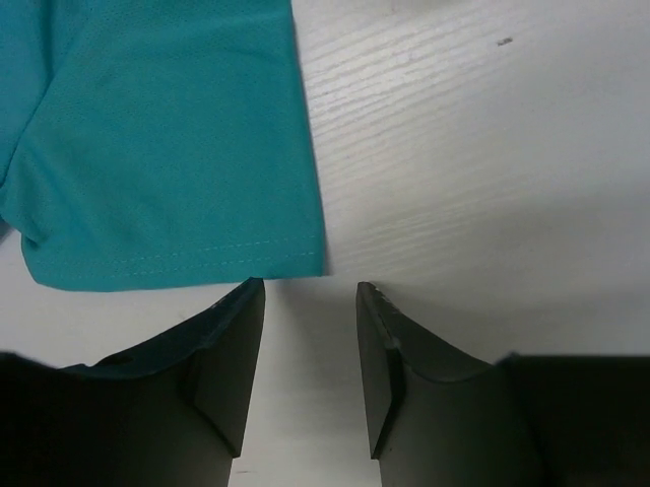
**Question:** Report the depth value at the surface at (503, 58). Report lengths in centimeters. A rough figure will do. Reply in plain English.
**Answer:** Measured from the camera, the surface at (503, 58) is 12 centimeters away.

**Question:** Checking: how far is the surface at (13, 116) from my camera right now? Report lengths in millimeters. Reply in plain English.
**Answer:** From the lens, the surface at (13, 116) is about 187 millimeters away.

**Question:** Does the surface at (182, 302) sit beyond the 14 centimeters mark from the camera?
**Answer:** yes

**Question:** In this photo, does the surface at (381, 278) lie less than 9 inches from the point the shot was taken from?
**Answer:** yes

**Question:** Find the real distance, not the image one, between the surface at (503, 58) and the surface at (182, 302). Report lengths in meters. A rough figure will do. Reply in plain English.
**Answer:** The 3D distance between the surface at (503, 58) and the surface at (182, 302) comes to 0.16 meters.

